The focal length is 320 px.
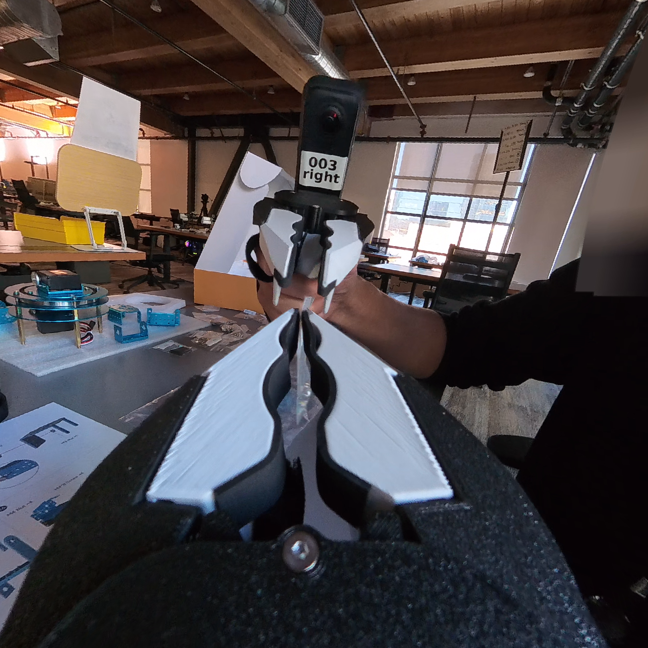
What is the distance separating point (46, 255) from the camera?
110.7 cm

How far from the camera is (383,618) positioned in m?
0.043

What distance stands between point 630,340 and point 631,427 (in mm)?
76

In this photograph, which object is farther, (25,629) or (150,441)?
(150,441)

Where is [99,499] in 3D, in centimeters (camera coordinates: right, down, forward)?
(-4.4, 3.4, 5.8)

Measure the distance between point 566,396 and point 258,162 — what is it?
664 millimetres

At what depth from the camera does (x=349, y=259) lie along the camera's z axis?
0.673ft

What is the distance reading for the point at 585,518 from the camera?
30.0cm

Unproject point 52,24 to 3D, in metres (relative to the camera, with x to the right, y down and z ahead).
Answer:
(-2.775, -3.036, 3.314)

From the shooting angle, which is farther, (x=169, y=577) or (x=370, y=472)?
(x=370, y=472)

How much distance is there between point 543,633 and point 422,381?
0.446 metres

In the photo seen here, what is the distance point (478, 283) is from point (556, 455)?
2258 millimetres

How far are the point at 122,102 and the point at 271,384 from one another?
159.9 cm

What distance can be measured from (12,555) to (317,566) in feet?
0.809

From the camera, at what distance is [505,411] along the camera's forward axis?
7.180ft

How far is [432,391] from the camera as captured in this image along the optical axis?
0.481 m

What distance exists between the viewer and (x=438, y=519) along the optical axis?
5.9 centimetres

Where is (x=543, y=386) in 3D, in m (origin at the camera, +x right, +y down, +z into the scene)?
(1.812, 0.538, 2.768)

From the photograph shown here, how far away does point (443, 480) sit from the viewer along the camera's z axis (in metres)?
0.066

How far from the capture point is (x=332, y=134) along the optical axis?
0.265 metres
